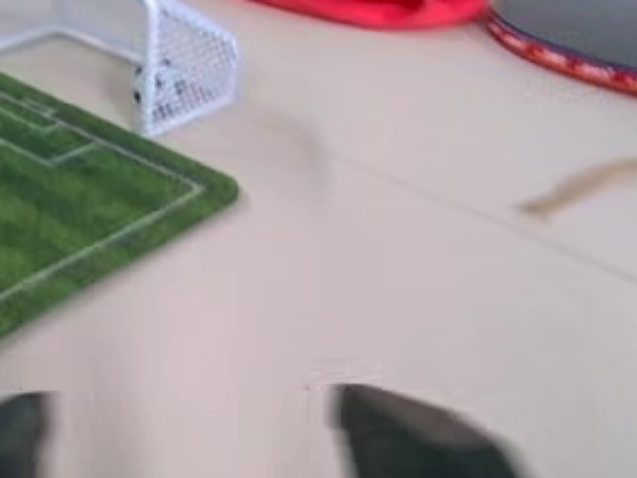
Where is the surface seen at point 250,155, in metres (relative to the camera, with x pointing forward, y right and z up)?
(0.353, -0.027, 0.032)

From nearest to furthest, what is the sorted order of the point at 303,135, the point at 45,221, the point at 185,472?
the point at 185,472, the point at 45,221, the point at 303,135

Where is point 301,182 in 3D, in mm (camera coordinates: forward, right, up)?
(340, -7, 20)

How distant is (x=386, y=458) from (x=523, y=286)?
0.223 m

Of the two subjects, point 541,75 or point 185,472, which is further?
point 541,75

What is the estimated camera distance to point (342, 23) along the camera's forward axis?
522 mm

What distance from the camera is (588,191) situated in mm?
375

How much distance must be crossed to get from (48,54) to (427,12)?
0.740 ft

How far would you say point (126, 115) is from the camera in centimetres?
36.3

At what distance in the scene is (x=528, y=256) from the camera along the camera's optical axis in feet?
1.056

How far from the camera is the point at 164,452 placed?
0.203 metres

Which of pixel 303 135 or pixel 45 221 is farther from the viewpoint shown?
pixel 303 135

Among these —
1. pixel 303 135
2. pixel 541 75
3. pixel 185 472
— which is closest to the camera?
pixel 185 472

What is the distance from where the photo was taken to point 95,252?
0.888 feet

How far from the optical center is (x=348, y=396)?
98mm

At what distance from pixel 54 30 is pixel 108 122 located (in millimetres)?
102

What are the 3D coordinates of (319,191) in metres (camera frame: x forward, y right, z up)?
(0.337, -0.001, 0.017)

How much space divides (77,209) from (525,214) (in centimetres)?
16.5

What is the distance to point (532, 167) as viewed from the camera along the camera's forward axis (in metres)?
0.388

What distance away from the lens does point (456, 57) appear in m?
0.497

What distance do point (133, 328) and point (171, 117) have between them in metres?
0.138

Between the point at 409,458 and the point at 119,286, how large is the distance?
0.189m
